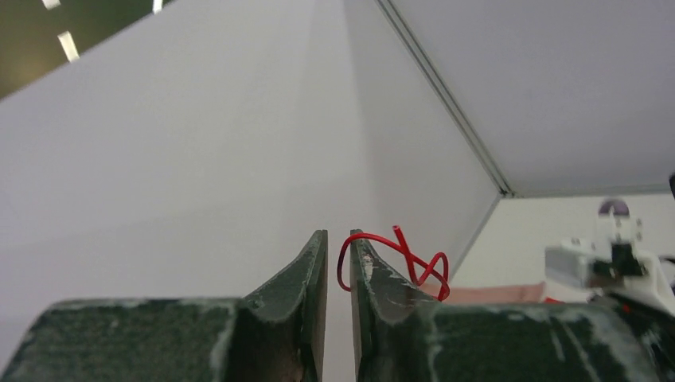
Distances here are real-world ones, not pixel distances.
Q1. Can you estimate how far the spot at [483, 246] is from the spot at [278, 161]? Reply in plain English.
A1. The spot at [278, 161] and the spot at [483, 246] sit about 61.9 cm from each other.

Q2. Say the depth of the spot at [278, 161]. Reply in plain English.
A2. From the look of it, the spot at [278, 161] is 74.9 cm from the camera.

Q3. Is distance camera to the spot at [399, 190] smaller than 230 cm?
A3. yes

Q4. Which of the spot at [483, 246] or the spot at [235, 265] is the shorter distance from the camera? Reply in plain English.
A4. Measured from the camera, the closer of the spot at [483, 246] and the spot at [235, 265] is the spot at [235, 265].

Q5. The spot at [285, 220] — depth? Reply in plain English.
A5. From where the picture was taken, the spot at [285, 220] is about 74.9 cm away.

Q6. I need the depth offset of the spot at [48, 19] relative to the spot at [100, 136], please. Reply in plain English.
A6. Measured from the camera, the spot at [48, 19] sits behind the spot at [100, 136] by 160.2 cm.

